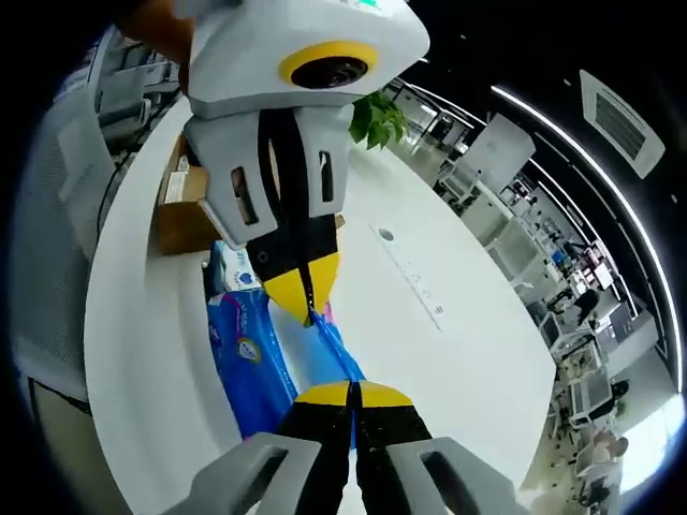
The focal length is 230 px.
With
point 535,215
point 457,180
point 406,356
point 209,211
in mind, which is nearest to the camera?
point 209,211

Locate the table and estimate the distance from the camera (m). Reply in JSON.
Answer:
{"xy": [451, 355], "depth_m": 0.381}

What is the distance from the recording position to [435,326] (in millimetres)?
411

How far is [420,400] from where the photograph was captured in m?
0.29

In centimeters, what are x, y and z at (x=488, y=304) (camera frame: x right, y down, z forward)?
(39.2, 8.5, 57.9)

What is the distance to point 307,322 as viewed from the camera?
0.13 m

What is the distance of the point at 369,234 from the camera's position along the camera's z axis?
0.50 metres

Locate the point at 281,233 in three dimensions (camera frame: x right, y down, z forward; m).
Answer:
(-0.035, -0.020, 0.103)

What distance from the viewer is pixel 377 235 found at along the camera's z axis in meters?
0.51

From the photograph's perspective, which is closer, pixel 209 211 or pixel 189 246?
pixel 209 211

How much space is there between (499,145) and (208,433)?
20.061 feet

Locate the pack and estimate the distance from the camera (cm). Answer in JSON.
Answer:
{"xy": [250, 355], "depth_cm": 12.0}

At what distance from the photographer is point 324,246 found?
4.72 inches

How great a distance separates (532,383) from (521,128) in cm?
581.7

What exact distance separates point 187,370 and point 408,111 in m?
7.25

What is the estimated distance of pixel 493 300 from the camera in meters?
0.61

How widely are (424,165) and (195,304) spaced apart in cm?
539.0

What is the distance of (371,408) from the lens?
3.04 inches
